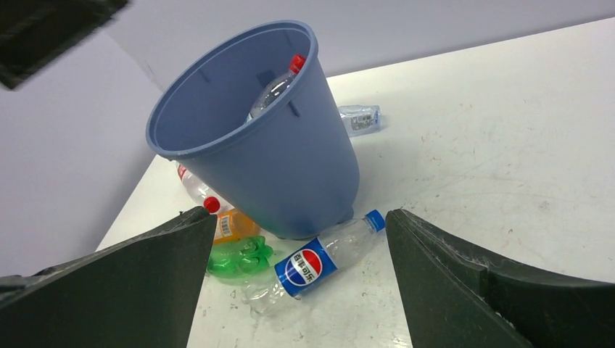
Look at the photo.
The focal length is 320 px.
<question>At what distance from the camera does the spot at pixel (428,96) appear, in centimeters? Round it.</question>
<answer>61</answer>
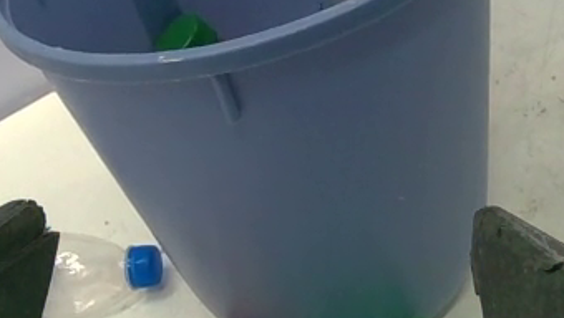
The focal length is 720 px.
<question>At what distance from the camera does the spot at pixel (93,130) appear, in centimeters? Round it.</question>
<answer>31</answer>
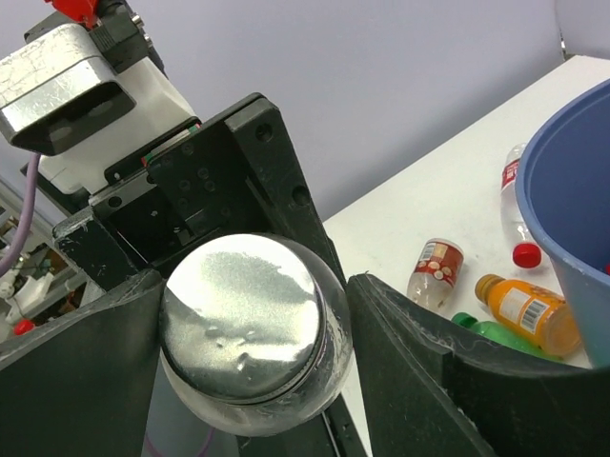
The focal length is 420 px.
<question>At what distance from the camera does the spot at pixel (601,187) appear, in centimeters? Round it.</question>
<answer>37</answer>
